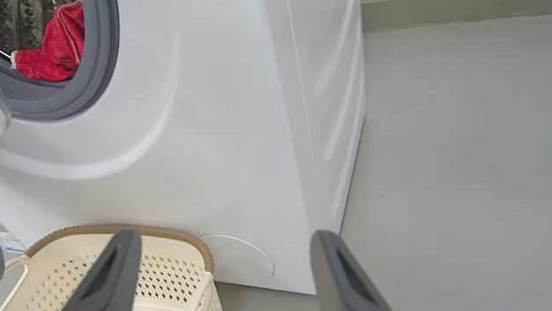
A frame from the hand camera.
The range from the camera to the washing machine at (x=220, y=122) is 370 millimeters.
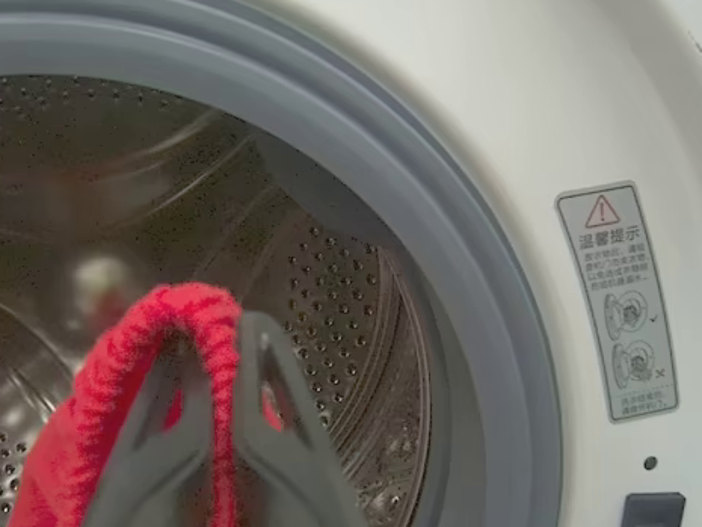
The range from the camera to point (x=672, y=88) is 205 millimeters.
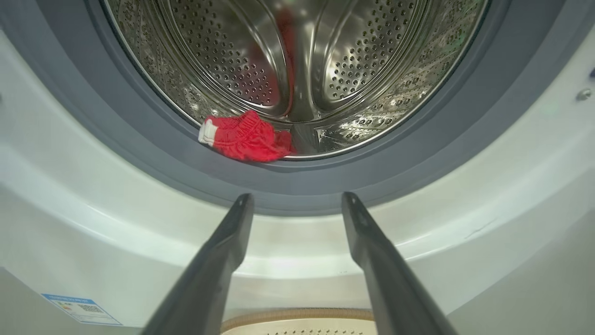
The range from the camera to point (x=248, y=148) is 216 millimeters.
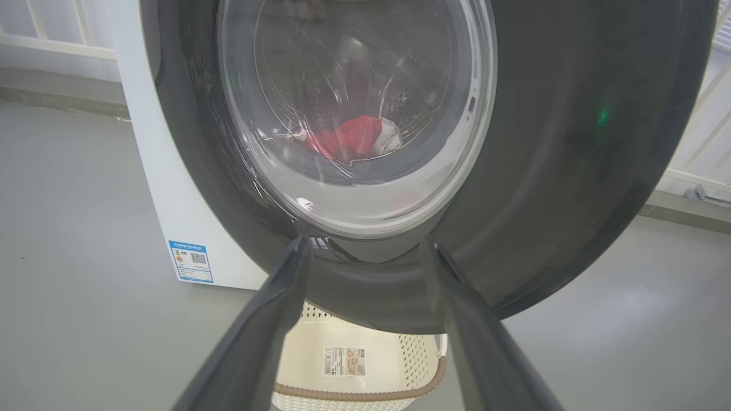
The range from the camera to the blue energy sticker at (x=191, y=260) is 506 millimeters.
